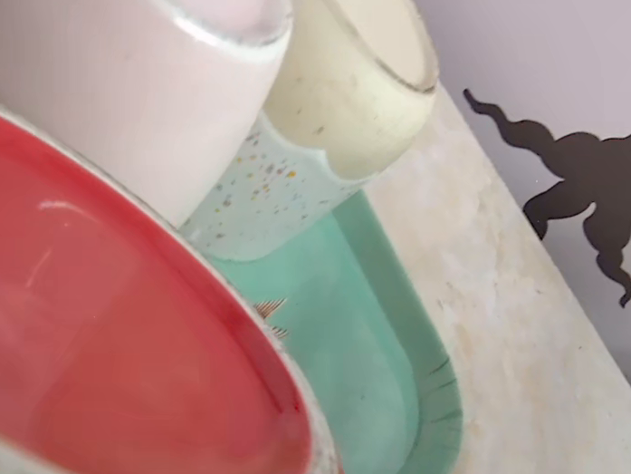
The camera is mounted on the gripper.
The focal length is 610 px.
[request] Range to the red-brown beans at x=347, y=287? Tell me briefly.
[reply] I can't find the red-brown beans in this picture.
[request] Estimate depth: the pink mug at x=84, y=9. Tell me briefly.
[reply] 0.118 metres from the camera.
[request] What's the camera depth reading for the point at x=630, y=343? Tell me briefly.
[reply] Roughly 0.629 metres from the viewpoint.
